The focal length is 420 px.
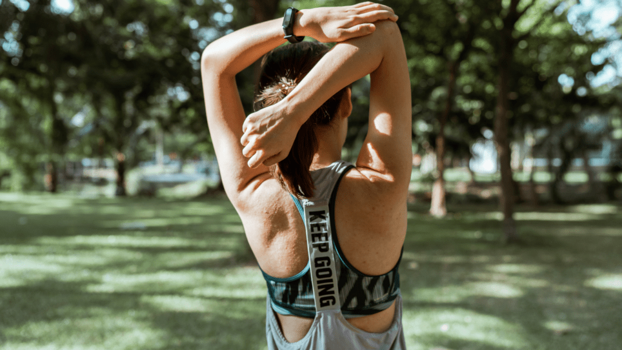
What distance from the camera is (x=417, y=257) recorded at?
7.33 meters

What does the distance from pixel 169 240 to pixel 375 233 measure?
27.7 ft

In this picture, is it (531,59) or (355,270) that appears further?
(531,59)

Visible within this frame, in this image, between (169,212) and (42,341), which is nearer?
(42,341)

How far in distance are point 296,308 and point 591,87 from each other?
15556 mm

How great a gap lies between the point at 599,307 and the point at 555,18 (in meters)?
7.82

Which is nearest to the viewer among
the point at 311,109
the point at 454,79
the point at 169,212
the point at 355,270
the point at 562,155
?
the point at 311,109

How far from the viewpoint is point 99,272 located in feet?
20.4

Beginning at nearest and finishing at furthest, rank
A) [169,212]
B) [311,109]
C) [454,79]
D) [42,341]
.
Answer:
[311,109], [42,341], [454,79], [169,212]

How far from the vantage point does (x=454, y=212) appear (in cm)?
1430

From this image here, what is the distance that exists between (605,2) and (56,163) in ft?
76.6

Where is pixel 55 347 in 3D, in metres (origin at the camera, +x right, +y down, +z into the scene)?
(-2.25, 1.52, 3.71)

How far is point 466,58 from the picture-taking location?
1111 centimetres

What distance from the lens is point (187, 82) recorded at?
8.11 metres

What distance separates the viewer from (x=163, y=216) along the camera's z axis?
41.5 ft

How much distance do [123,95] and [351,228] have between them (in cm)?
838

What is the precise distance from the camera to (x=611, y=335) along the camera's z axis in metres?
4.01

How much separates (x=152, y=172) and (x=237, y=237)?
108 feet

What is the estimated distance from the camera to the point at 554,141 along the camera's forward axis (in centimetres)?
1639

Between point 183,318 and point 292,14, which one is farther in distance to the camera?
point 183,318

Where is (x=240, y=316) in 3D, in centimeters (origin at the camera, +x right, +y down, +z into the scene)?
(-74, 150, 447)

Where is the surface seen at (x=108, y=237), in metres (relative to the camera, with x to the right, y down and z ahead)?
(-4.33, 1.33, 9.03)

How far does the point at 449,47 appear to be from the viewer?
10.8m
